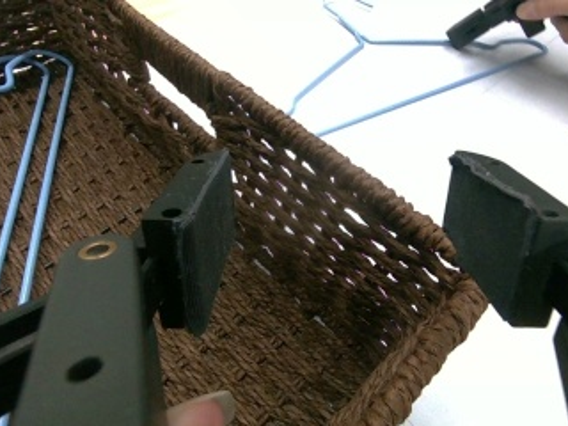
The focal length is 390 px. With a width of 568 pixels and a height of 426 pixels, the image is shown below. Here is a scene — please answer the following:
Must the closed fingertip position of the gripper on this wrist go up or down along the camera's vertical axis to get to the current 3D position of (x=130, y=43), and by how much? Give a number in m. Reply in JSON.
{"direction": "up", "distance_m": 0.096}

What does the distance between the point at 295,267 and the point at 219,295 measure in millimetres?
52

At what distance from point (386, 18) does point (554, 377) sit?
0.410 m

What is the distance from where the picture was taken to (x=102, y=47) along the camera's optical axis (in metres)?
0.272

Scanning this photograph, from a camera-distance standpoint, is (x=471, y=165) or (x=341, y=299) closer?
(x=471, y=165)

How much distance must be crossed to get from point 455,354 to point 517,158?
195 mm

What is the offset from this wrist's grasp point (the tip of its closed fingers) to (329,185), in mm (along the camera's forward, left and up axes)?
(51, -5, 7)

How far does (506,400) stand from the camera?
8.08 inches

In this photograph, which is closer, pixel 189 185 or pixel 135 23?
pixel 189 185

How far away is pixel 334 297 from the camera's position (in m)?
0.200

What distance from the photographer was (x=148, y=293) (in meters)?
0.078

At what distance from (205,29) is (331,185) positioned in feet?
1.089

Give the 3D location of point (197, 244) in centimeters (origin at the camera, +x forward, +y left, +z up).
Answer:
(8.3, 1.8, -0.7)

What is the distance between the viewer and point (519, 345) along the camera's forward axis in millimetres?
224

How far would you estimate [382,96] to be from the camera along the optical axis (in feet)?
1.192

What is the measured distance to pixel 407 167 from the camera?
309mm

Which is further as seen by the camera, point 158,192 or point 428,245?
point 158,192

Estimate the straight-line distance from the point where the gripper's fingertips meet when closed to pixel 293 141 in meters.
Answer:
0.061

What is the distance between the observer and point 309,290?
0.220 meters

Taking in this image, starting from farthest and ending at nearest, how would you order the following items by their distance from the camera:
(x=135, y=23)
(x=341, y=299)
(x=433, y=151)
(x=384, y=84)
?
(x=384, y=84) > (x=433, y=151) > (x=135, y=23) > (x=341, y=299)

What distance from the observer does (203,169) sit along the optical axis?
9.8 cm

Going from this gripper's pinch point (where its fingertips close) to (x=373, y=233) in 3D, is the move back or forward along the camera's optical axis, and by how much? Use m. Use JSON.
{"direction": "forward", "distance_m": 0.044}

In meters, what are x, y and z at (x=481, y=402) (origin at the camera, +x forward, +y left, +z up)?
(0.204, -0.110, -0.105)

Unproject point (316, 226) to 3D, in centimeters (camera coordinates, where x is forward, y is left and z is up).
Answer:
(17.9, -1.6, -0.6)

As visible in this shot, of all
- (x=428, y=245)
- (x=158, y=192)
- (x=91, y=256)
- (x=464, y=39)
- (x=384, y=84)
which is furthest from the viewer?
(x=464, y=39)

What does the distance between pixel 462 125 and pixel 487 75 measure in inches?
3.83

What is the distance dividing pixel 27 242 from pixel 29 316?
214 millimetres
